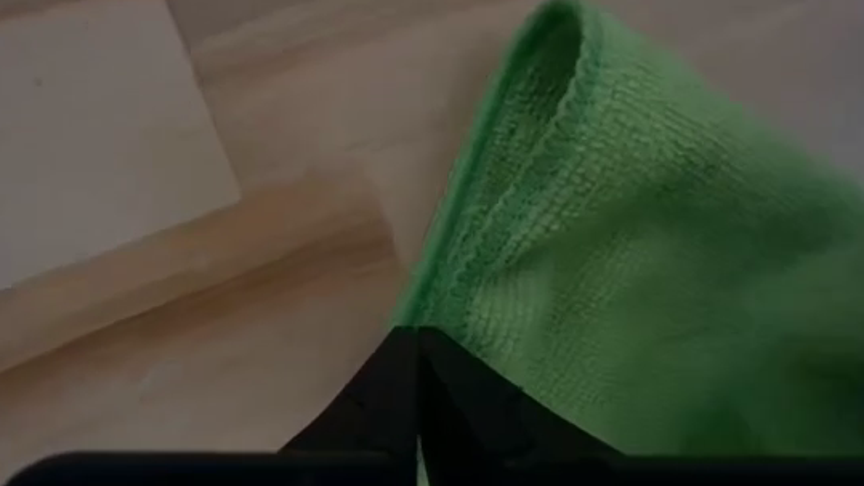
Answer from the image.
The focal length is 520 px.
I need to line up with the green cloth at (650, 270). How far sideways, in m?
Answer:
Roughly 0.053 m to the right.
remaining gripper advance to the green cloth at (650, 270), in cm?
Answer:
Estimated 1.5 cm.
